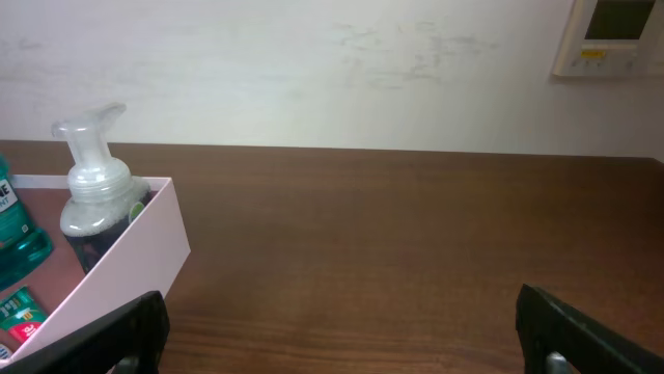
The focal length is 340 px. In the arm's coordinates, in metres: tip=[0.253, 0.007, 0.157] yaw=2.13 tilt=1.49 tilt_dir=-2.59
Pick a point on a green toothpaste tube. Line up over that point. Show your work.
Green toothpaste tube: at (24, 316)
Going straight down, the gripper lands: below the image
Gap right in the image ≈ -0.249 m
Gap up in the image ≈ 0.120 m
Image right, in the arm's axes = (cos(yaw), sin(yaw)) = (cos(2.13), sin(2.13)) = (-0.531, 0.848)
Image up, in the arm's axes = (-sin(yaw), cos(yaw)) = (-0.848, -0.531)
Move = gap right × image right + gap up × image up = -0.249 × (-0.531, 0.848) + 0.120 × (-0.848, -0.531) = (0.030, -0.275) m
Target = tip + move = (0.253, 0.007) + (0.030, -0.275) = (0.283, -0.268) m
Length of the move = √(0.030² + (-0.275)²) = 0.277 m
Already lined up (within 0.02 m)? 0.277 ≥ 0.02, so no
